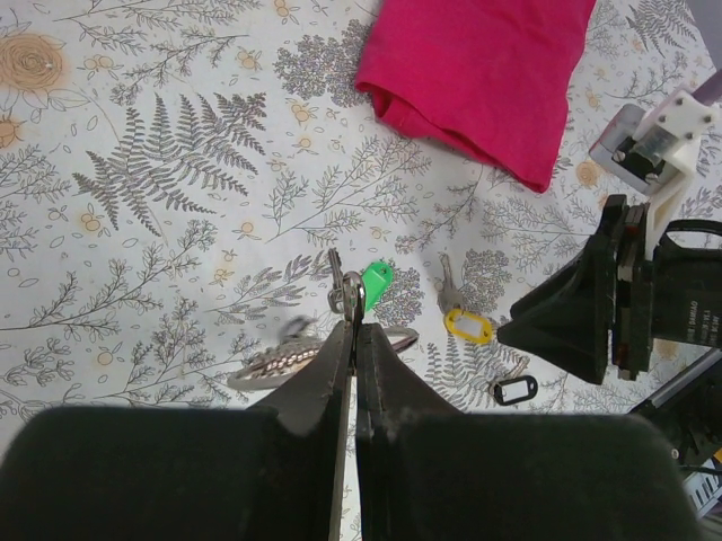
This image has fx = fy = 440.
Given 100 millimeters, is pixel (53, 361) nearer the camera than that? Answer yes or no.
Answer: no
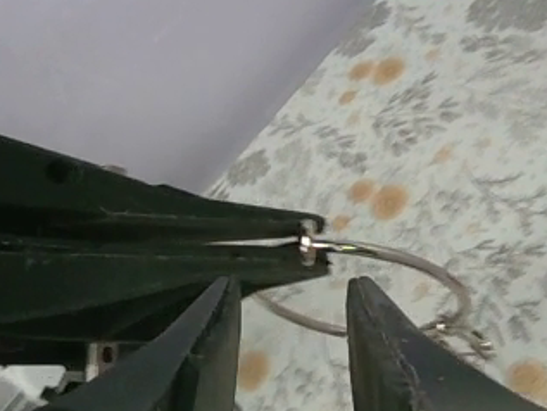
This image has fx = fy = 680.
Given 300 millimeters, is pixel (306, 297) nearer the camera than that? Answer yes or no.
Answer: no
